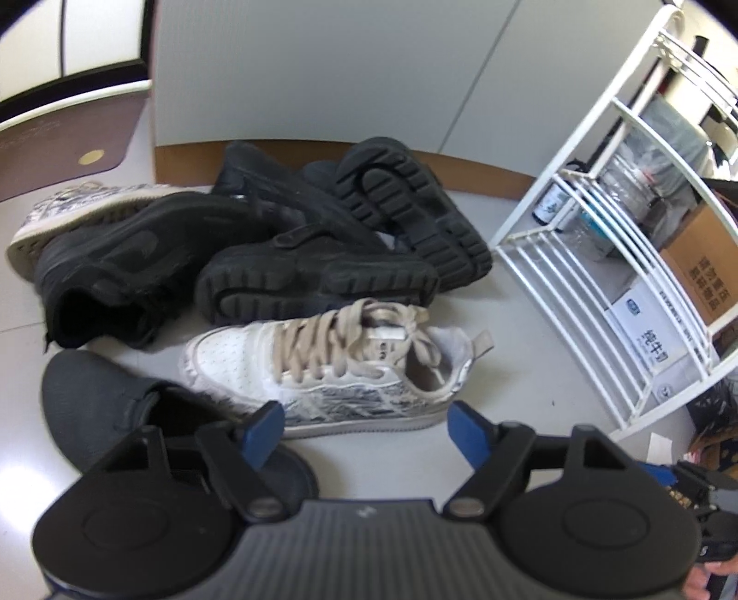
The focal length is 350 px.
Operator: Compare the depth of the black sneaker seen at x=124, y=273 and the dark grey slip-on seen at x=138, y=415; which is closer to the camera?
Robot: The dark grey slip-on.
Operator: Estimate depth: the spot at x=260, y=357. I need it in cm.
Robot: 30 cm.
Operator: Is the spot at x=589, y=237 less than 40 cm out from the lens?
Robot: No.
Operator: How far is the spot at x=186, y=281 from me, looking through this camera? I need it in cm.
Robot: 32 cm.
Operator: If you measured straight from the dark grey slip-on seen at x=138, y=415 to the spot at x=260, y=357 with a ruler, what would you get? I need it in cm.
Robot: 13 cm.
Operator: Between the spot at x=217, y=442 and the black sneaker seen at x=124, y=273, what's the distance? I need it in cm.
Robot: 27 cm.
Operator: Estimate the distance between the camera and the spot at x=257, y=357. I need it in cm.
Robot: 30 cm.
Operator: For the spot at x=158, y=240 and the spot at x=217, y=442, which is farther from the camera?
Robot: The spot at x=158, y=240.
